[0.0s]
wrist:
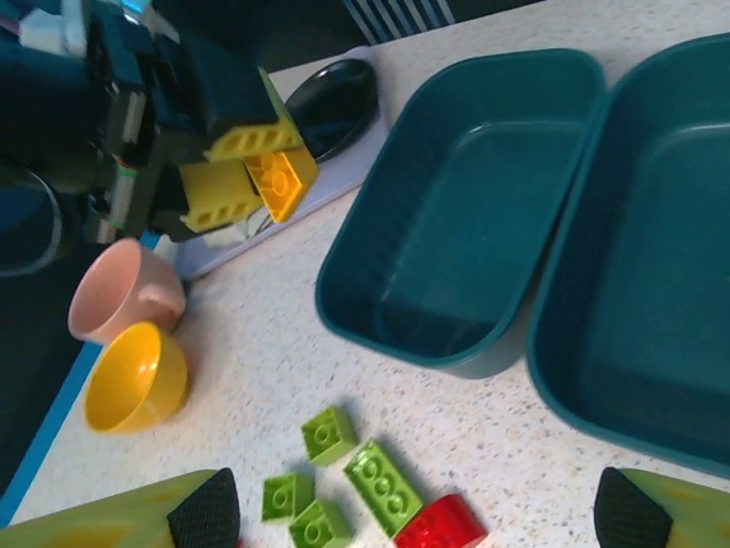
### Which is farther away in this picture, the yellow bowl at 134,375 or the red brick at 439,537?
My answer is the yellow bowl.

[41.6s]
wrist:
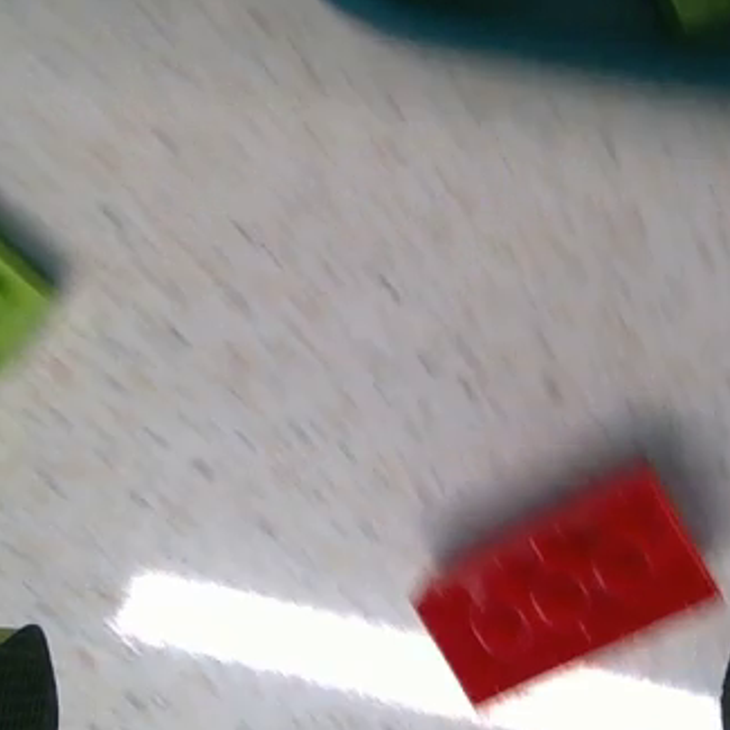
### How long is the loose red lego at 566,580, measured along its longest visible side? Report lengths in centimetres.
I'd guess 6.4 centimeters.

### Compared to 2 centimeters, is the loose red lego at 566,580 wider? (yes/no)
yes

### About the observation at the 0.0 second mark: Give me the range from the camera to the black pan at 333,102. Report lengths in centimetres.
About 56.6 centimeters.

